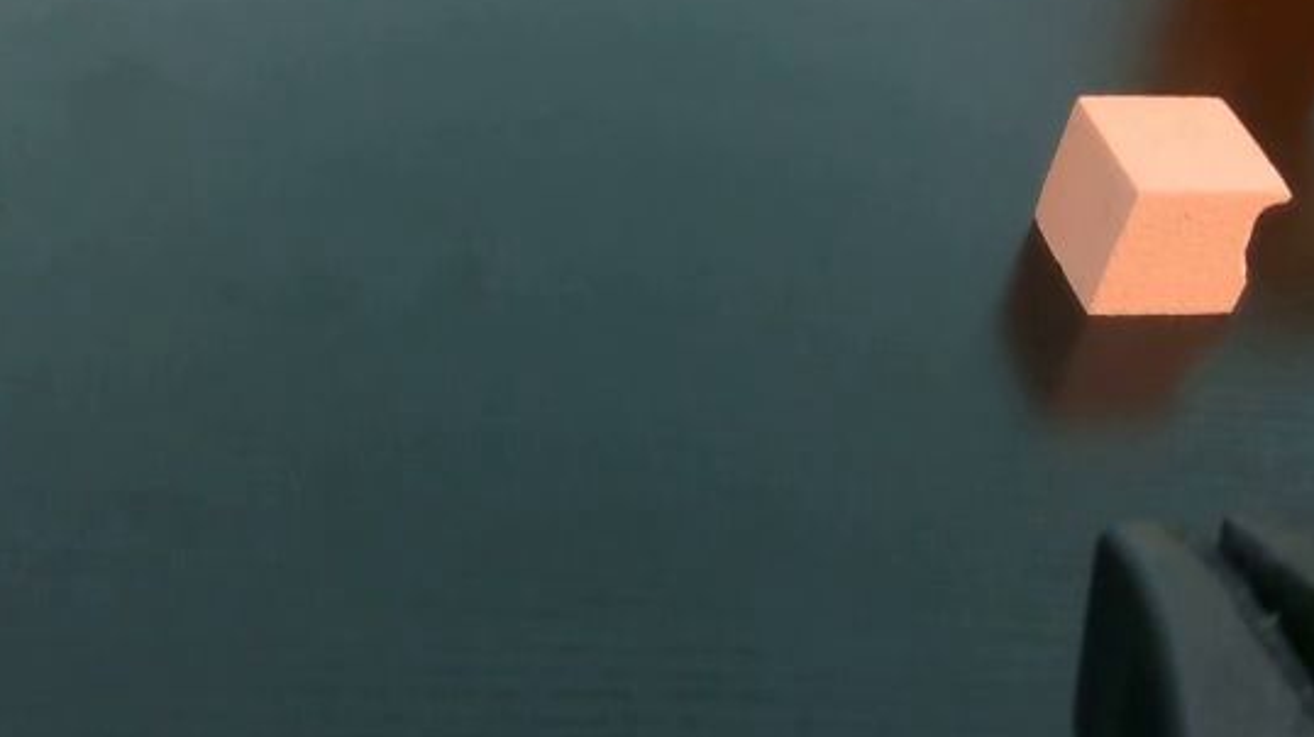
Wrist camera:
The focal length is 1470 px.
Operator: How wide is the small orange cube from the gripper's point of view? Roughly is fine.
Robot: roughly 0.05 m
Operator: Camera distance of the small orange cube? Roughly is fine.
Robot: roughly 0.33 m
